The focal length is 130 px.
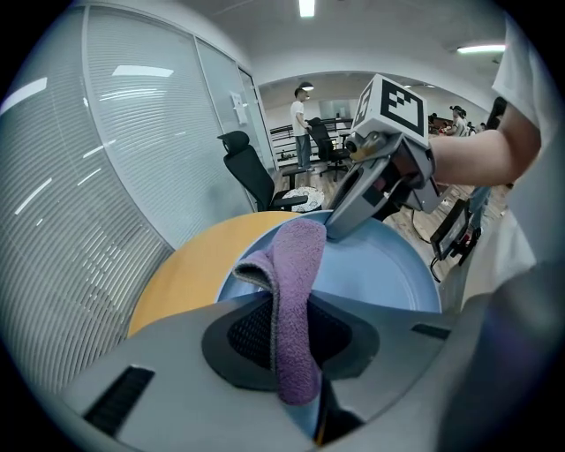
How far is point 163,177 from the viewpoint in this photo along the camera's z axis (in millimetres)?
607

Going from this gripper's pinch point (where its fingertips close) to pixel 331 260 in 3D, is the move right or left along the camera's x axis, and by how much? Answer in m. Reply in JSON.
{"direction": "right", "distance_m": 0.051}

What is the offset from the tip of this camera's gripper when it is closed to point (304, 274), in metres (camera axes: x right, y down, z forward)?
(0.006, -0.018, -0.020)

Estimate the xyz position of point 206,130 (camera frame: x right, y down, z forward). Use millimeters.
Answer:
(-689, -836, 934)

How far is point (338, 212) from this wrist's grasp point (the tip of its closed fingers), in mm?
89

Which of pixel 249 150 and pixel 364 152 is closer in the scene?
pixel 364 152

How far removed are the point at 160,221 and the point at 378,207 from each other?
0.919 meters

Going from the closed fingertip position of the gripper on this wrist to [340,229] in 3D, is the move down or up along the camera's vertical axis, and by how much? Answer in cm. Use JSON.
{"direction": "up", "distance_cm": 4.7}

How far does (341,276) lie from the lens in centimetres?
15.4

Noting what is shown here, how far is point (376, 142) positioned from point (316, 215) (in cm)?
10.6

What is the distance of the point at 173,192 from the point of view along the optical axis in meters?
0.681

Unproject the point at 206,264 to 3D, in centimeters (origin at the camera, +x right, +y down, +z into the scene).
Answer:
(-30.6, 15.7, 46.9)

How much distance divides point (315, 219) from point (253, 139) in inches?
93.08

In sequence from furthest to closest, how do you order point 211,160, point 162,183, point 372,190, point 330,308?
point 211,160
point 162,183
point 372,190
point 330,308

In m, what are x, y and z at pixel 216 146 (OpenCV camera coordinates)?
(-0.646, -0.746, 1.095)

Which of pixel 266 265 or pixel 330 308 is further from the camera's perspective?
pixel 266 265

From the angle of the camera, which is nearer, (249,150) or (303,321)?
(303,321)

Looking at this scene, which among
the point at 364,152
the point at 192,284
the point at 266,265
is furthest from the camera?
the point at 192,284

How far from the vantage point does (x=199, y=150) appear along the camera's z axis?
0.881m

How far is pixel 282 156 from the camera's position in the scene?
358.8 centimetres

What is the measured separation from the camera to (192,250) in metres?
0.558

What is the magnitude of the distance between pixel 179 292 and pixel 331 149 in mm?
2818

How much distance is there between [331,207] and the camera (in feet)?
0.593

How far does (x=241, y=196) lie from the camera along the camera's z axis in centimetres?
154.1

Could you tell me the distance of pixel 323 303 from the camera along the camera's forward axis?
7.5 centimetres

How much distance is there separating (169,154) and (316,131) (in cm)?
237.2

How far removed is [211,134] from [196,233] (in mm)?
916
